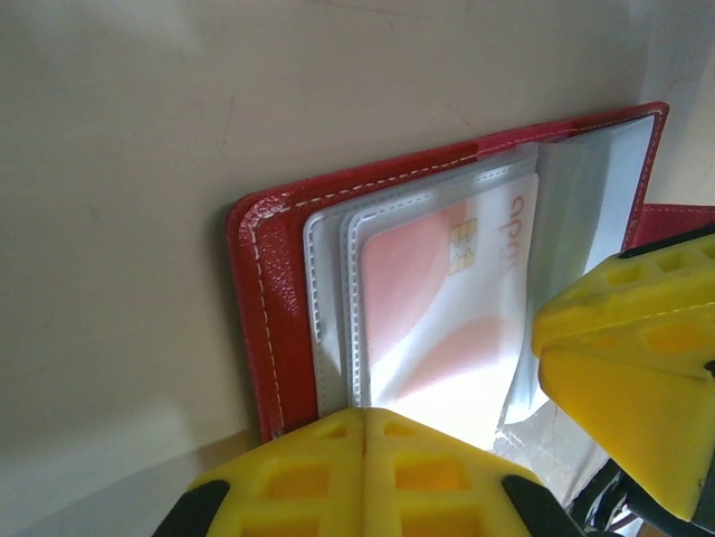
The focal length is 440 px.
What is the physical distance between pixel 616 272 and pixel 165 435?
12.3 centimetres

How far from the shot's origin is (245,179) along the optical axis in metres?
0.07

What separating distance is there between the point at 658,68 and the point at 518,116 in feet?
0.28

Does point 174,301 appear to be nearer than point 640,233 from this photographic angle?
Yes

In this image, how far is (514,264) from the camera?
116 millimetres

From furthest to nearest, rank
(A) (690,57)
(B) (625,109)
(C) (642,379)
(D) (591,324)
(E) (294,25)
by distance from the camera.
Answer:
(A) (690,57) > (B) (625,109) > (D) (591,324) > (C) (642,379) > (E) (294,25)

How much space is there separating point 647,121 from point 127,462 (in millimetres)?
174

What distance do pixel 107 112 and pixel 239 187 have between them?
0.79 inches

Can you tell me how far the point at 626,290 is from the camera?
11.5 cm

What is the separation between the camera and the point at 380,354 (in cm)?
9.0

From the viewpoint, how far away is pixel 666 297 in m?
0.11

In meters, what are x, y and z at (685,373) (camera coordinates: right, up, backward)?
(0.063, -0.020, -0.084)

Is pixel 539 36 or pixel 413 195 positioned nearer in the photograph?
pixel 413 195

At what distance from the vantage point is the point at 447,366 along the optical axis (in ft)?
0.36

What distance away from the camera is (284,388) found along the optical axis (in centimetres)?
7.9

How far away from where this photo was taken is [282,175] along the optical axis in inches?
2.82

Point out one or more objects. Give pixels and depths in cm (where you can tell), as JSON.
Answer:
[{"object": "pale credit card", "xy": [436, 302], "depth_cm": 9.8}, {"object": "red card holder", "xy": [268, 313], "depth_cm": 7.2}, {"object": "clear pocket leaf", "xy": [570, 213]}]

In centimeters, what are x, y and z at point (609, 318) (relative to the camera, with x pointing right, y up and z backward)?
(6.6, -1.3, -11.4)
